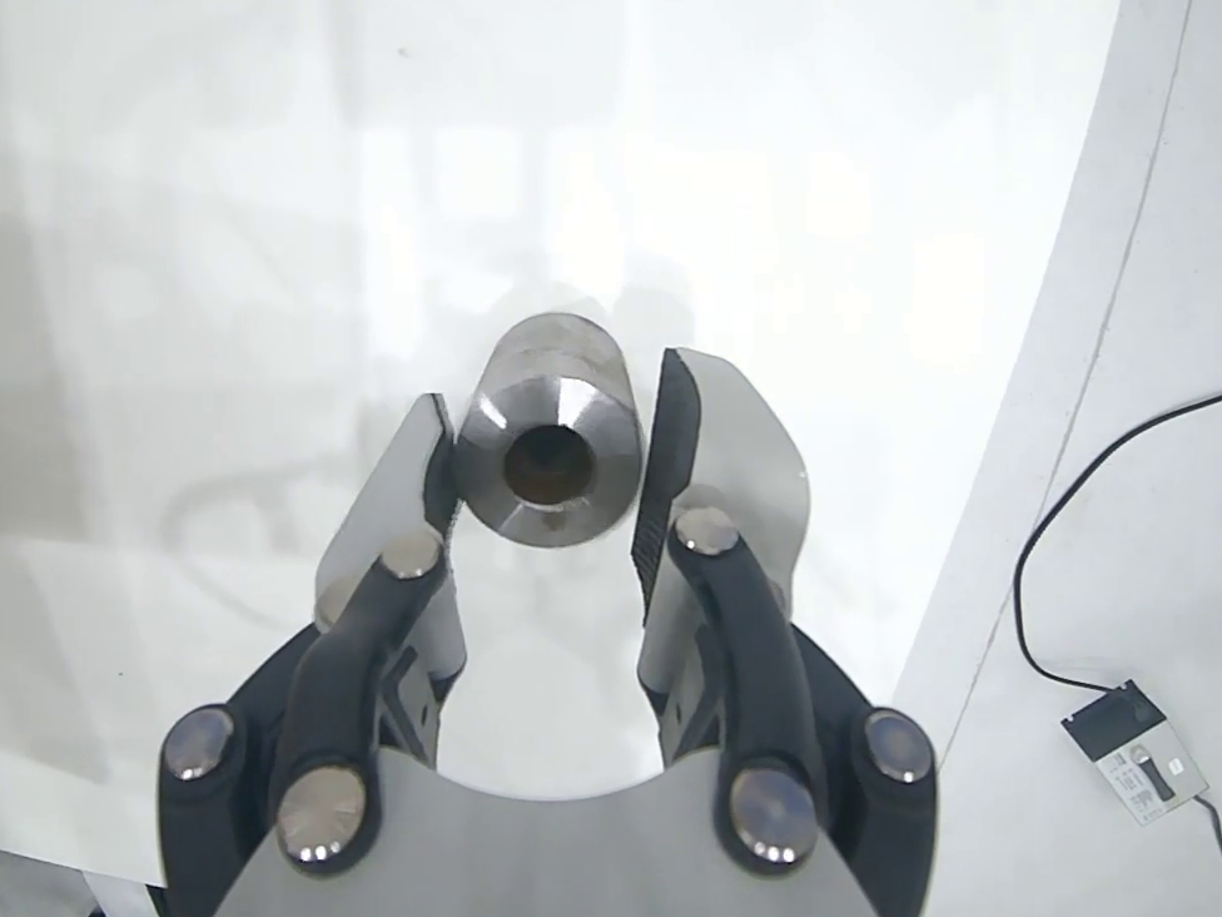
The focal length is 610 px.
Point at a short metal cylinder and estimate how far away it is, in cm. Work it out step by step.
Pixel: (550, 462)
Edge pixels: (460, 430), (640, 430)
Size in pixels = 640 - 460 = 180 px
Real size ≈ 3.0 cm
Depth = focal length * real size / size in pixels = 610 * 3.0 / 180 = 10.2 cm
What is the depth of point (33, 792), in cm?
24.4
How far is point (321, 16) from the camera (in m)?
0.137
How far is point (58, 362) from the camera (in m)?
0.173
